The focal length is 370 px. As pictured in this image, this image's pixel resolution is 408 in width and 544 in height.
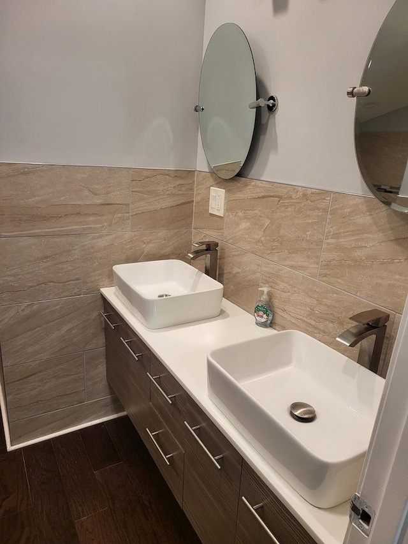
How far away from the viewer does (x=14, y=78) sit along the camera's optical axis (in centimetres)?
146

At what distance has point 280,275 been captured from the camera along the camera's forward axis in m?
1.48

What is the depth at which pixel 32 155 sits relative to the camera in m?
1.56

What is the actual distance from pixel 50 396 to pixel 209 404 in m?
1.20

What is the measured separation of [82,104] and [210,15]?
738 mm

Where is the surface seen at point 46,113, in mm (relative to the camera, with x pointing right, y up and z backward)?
(-657, 663, -1545)

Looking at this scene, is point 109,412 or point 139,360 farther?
point 109,412

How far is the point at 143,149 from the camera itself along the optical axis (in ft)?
5.88

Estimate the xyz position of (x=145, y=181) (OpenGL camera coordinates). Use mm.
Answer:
(-294, 451, -1841)

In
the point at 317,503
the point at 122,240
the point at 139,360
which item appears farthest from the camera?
the point at 122,240

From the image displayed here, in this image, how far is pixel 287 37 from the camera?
52.6 inches

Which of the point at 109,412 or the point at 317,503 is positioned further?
the point at 109,412

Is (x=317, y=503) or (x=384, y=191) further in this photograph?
(x=384, y=191)

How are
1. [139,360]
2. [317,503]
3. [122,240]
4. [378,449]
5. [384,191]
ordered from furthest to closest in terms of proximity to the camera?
[122,240]
[139,360]
[384,191]
[317,503]
[378,449]

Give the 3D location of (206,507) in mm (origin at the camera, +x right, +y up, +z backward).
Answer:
(9, -737, -1154)

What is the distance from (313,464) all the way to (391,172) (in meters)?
0.78

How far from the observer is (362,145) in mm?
1094

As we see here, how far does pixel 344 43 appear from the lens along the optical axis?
113cm

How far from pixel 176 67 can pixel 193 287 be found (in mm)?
1058

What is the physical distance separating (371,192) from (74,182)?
48.9 inches

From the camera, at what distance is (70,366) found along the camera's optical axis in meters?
1.92

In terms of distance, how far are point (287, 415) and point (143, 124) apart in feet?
4.64

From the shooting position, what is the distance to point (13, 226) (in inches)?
63.1
